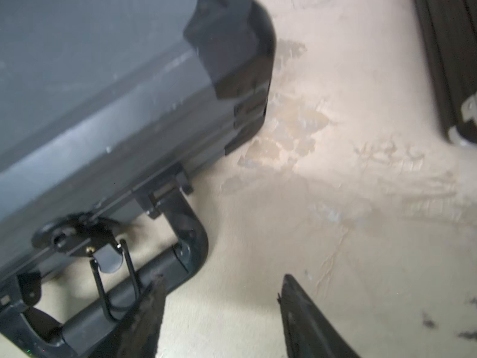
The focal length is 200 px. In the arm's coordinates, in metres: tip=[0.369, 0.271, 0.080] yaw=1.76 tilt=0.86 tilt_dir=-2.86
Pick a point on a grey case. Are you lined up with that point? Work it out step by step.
Grey case: at (62, 89)
Going straight down, the gripper lands at: (235, 281)
Gap right in the picture ≈ -0.076 m
Gap up in the picture ≈ 0.083 m
Picture right, in the arm's axes = (cos(yaw), sin(yaw)) = (cos(1.76), sin(1.76)) = (-0.188, 0.982)
Picture up, in the arm's axes = (-sin(yaw), cos(yaw)) = (-0.982, -0.188)
Move = gap right × picture right + gap up × picture up = -0.076 × (-0.188, 0.982) + 0.083 × (-0.982, -0.188) = (-0.067, -0.090) m
Goal = tip + move = (0.369, 0.271) + (-0.067, -0.090) = (0.302, 0.181) m
Length of the move = √((-0.067)² + (-0.090)²) = 0.112 m
Lined up (within 0.02 m)? 0.112 ≥ 0.02, so no
